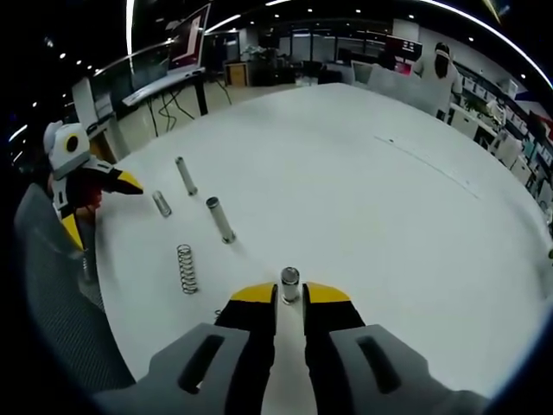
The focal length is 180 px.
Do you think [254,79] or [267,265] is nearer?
[267,265]

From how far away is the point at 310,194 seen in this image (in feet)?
0.773

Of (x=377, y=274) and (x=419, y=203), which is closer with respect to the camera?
(x=377, y=274)

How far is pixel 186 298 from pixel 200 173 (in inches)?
7.94

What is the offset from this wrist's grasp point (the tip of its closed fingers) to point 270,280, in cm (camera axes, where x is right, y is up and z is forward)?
(-1.5, -0.8, 3.4)

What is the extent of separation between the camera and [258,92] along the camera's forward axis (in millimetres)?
3595

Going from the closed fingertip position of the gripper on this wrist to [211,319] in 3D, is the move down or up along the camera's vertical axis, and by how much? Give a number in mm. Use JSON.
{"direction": "down", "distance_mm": 41}

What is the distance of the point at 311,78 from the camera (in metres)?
3.666

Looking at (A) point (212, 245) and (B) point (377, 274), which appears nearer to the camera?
(B) point (377, 274)

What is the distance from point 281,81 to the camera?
13.020 ft

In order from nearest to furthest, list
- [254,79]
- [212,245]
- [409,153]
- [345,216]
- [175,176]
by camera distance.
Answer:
[212,245] < [345,216] < [175,176] < [409,153] < [254,79]

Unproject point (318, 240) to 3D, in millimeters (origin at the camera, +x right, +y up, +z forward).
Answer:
(37, -37, 188)

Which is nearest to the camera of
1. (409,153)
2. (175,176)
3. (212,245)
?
(212,245)

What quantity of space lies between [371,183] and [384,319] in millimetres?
190

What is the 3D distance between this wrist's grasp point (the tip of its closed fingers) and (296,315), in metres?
0.035

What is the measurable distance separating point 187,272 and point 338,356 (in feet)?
0.552

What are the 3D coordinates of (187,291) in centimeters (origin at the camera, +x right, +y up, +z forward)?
(-9.5, -8.6, 14.8)

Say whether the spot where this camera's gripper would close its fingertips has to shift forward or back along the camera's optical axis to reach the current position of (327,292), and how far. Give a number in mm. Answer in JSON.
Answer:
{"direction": "back", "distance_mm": 33}

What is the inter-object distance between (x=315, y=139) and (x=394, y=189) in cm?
18.0

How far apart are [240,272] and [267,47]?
200.72 inches

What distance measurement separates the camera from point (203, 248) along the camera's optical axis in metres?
0.184

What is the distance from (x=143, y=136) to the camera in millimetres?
2201

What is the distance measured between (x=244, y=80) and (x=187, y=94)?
1626mm

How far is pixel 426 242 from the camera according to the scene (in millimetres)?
174

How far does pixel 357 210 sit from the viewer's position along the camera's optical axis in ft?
0.703

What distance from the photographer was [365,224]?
7.85 inches

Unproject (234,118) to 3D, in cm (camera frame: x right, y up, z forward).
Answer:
(-13.3, 23.9, 45.1)
